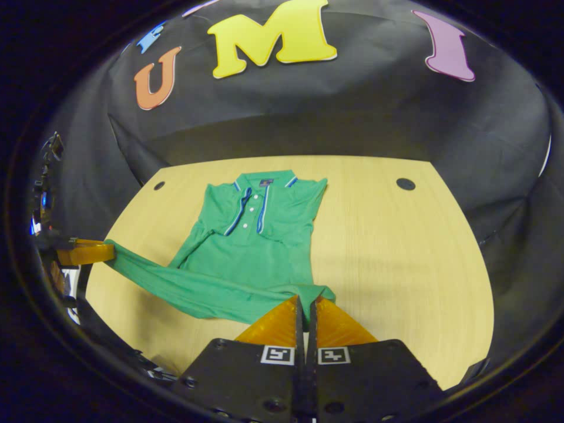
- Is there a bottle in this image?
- No.
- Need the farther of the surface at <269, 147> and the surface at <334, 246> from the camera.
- The surface at <269, 147>.
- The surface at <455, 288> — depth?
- 7.4 inches.
